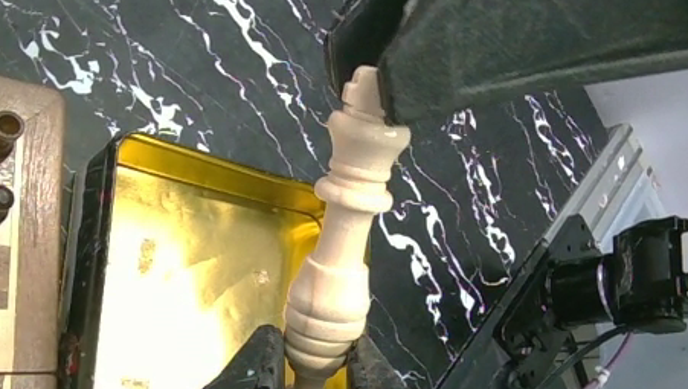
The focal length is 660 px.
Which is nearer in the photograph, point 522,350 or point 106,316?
point 106,316

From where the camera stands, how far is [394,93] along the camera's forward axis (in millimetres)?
113

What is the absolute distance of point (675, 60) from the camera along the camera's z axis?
122 mm

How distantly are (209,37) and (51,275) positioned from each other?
0.659 ft

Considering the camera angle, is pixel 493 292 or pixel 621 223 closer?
pixel 493 292

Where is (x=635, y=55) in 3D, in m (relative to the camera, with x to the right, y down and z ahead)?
(0.053, -0.025, 0.123)

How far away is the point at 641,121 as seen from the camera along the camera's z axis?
802 millimetres

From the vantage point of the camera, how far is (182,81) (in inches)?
16.55

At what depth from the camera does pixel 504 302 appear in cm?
58.2

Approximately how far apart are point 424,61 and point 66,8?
0.330 metres

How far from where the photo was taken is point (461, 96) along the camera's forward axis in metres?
0.116

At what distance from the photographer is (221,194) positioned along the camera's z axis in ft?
1.345

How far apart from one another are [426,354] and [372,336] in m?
0.057

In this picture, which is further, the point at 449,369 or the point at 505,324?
the point at 505,324

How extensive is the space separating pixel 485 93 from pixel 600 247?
25.70 inches

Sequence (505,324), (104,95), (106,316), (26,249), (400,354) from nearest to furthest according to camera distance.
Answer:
(26,249) < (106,316) < (104,95) < (400,354) < (505,324)

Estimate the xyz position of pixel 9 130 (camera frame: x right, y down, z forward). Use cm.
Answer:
(-15.0, -2.9, 29.5)

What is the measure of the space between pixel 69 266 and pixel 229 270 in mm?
101

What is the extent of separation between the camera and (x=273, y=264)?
42.8 cm

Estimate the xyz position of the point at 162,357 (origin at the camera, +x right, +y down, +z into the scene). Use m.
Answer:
(-0.102, 0.092, 0.360)

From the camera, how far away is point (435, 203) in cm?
55.3

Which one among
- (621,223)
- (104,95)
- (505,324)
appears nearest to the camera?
(104,95)

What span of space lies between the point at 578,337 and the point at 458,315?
0.539 ft
